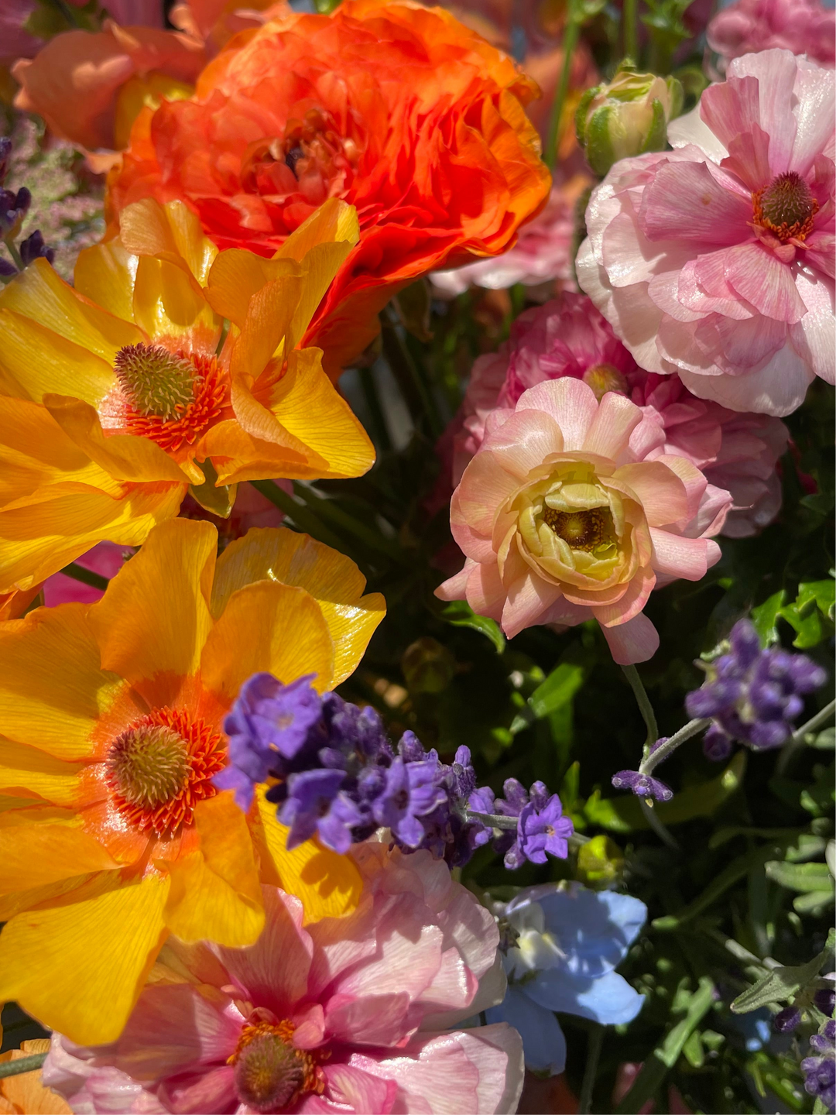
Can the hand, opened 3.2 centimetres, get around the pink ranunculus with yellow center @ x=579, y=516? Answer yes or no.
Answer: No.
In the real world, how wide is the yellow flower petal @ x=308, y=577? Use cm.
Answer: 2.8
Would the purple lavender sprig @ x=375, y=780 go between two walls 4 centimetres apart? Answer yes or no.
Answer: Yes.
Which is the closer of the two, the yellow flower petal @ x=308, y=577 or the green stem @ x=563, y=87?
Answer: yellow flower petal
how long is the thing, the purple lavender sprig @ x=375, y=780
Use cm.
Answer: 5.2
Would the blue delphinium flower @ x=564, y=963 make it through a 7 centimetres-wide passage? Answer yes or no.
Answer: Yes.
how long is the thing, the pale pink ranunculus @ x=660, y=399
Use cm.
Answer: 6.2
